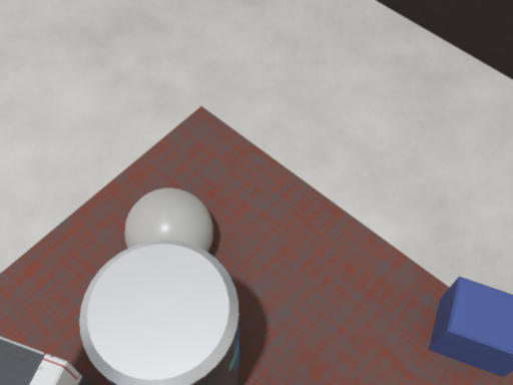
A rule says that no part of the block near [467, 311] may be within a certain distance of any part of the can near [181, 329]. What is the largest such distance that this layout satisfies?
4.5 inches.

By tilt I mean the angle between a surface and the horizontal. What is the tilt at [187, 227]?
36 deg.

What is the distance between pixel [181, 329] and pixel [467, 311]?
6.9 inches.

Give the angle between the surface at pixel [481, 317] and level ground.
0 deg.

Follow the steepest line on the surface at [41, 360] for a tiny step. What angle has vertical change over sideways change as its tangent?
1 deg.

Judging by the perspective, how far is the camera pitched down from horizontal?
59 deg.

